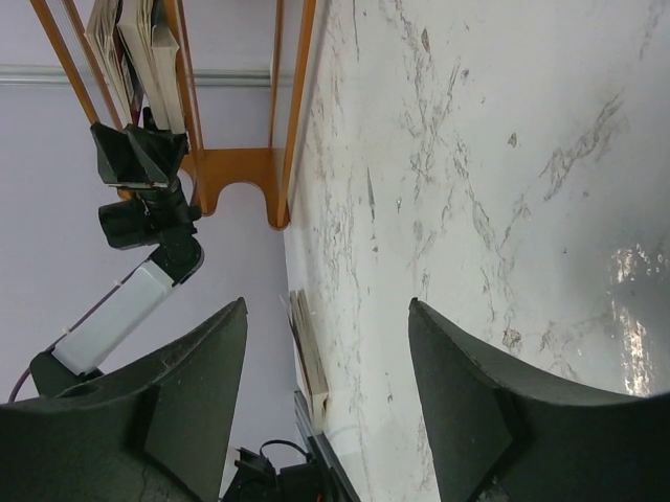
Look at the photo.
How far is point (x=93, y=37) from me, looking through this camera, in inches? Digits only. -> 15.0
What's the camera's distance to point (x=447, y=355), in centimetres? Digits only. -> 9.9
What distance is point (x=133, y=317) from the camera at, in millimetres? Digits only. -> 573
